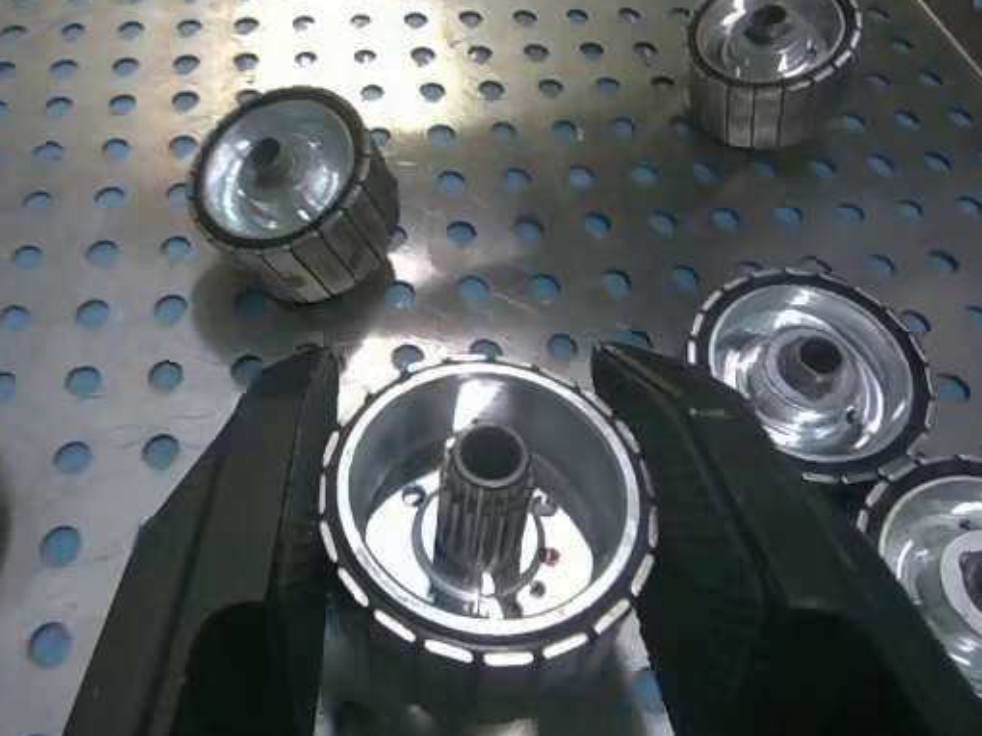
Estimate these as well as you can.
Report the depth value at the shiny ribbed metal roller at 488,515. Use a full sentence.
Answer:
The estimated depth of the shiny ribbed metal roller at 488,515 from the camera is 8.0 centimetres.
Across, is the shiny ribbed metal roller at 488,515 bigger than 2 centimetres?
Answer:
yes
